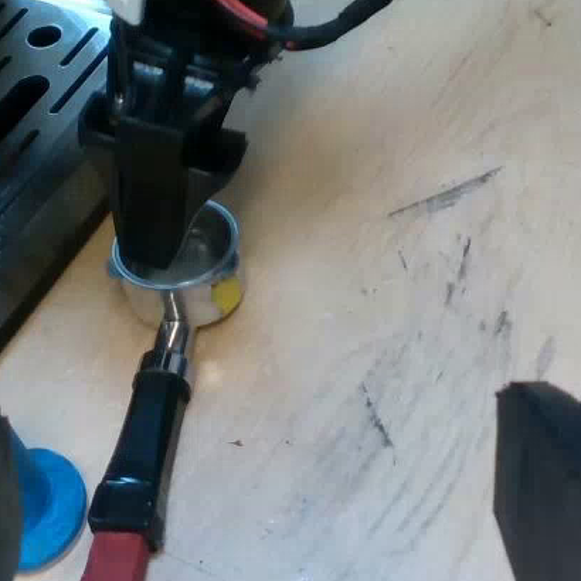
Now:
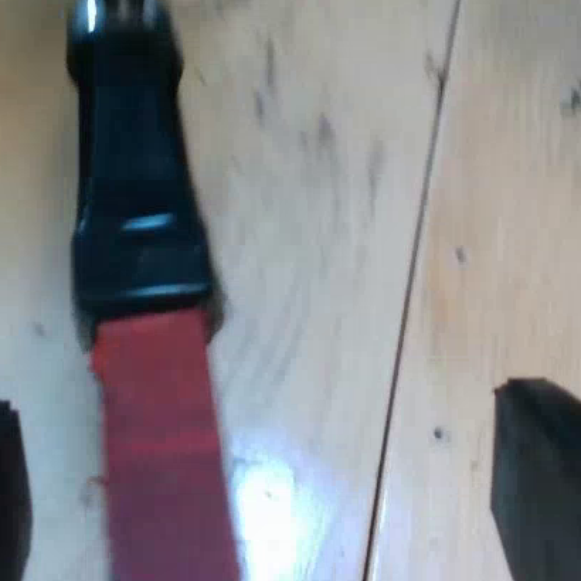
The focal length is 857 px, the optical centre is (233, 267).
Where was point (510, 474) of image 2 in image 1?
on the gripper
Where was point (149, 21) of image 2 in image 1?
moved
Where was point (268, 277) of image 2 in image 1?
[431, 437]
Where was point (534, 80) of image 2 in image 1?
out of view
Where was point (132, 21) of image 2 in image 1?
moved
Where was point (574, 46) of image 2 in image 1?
out of view
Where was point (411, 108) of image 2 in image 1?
out of view
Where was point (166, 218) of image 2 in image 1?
moved
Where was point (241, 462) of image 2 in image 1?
out of view
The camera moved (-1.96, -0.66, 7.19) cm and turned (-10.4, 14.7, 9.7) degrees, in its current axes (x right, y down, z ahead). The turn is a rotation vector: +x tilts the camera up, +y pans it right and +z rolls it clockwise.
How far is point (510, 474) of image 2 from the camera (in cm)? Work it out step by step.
Same point in image 1: it moves with the camera, so can't triangulate
Estimated depth ≈ 11.2 cm
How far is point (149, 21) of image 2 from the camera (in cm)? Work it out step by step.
Same point in image 1: it moved, so can't triangulate
Estimated depth ≈ 19.0 cm
